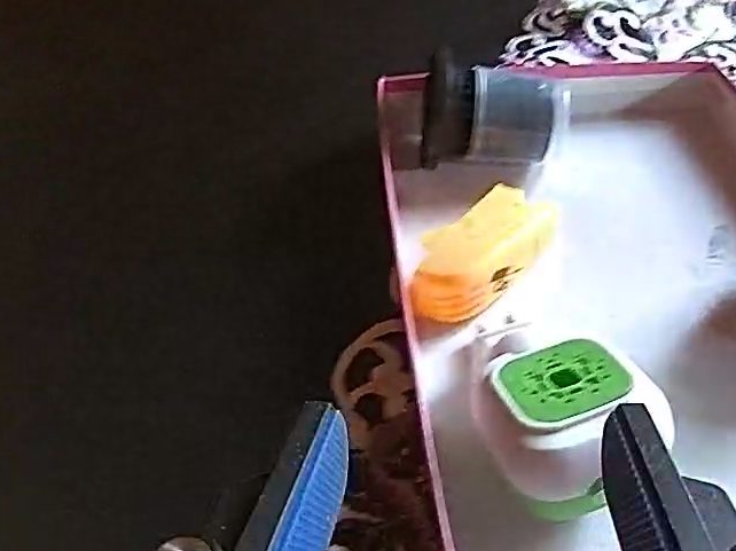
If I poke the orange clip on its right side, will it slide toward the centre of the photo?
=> Yes.
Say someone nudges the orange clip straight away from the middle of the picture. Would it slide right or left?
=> Right.
